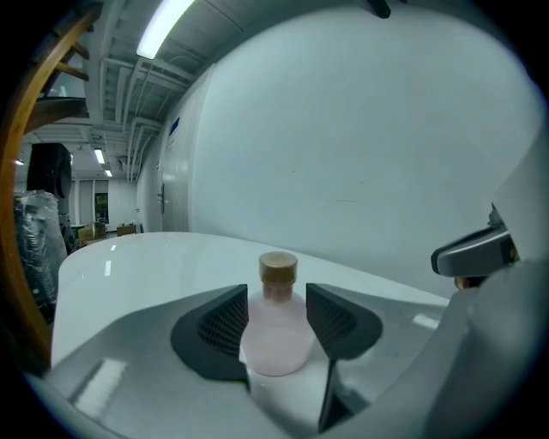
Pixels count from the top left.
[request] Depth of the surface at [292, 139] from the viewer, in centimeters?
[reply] 37.4cm.
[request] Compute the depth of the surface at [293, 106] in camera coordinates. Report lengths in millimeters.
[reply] 356mm.
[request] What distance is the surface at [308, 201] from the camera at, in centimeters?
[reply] 36.9cm.
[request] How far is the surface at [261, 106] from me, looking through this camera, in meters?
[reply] 0.420m.
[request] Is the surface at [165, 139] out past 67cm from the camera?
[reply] Yep.
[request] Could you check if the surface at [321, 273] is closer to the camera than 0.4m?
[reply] Yep.
